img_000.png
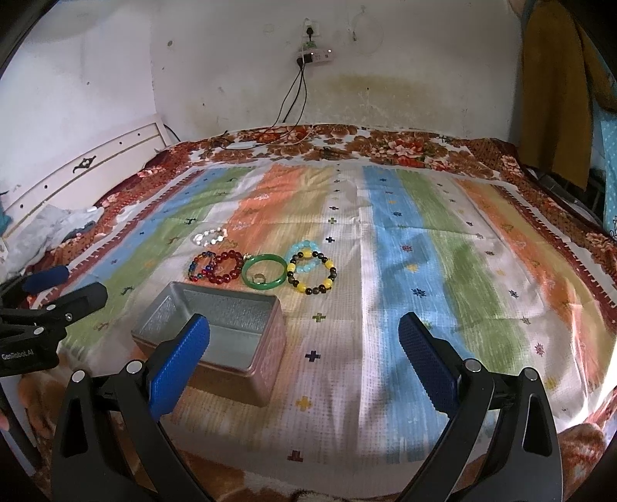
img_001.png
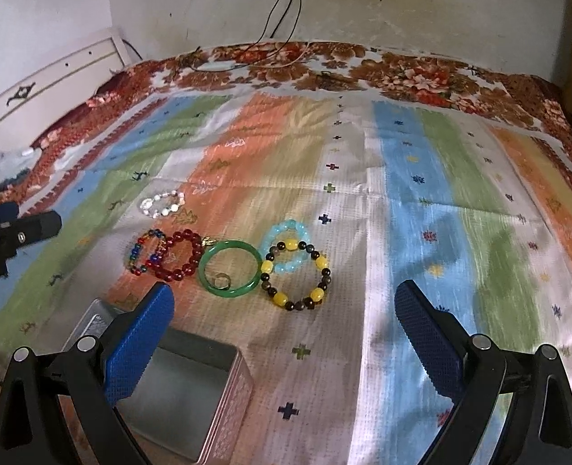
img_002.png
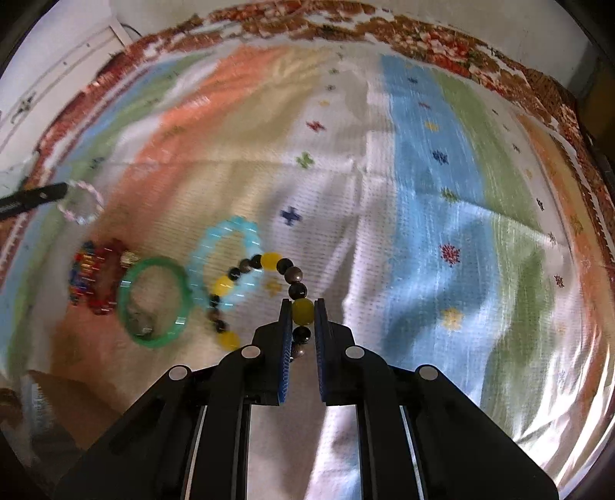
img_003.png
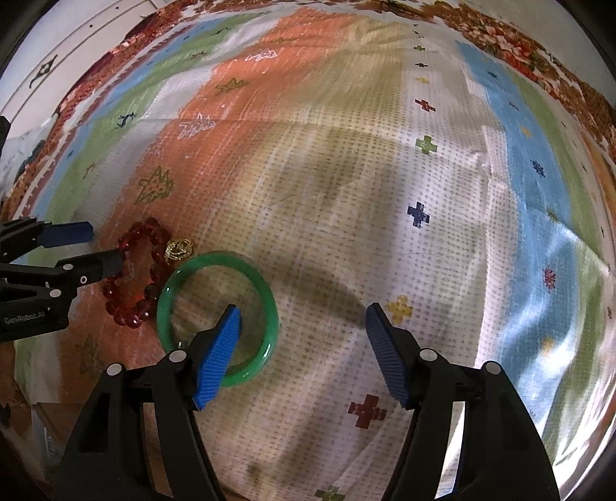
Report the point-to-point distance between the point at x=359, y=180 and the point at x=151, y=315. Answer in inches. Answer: 6.0 inches
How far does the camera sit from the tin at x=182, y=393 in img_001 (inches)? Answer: 7.9 inches
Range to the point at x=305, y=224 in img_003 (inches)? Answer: 5.3 inches
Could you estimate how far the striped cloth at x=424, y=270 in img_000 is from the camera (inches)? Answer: 13.8 inches
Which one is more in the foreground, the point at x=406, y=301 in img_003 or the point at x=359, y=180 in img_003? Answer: The point at x=406, y=301 in img_003
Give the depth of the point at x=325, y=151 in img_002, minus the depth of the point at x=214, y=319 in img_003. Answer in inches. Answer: 3.6 inches
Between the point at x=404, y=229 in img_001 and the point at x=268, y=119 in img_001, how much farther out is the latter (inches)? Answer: 9.2 inches
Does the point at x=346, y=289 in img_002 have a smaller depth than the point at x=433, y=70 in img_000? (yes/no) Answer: Yes
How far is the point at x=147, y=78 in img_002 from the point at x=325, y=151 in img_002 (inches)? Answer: 21.9 inches
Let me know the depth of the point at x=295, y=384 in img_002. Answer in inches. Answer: 5.3 inches
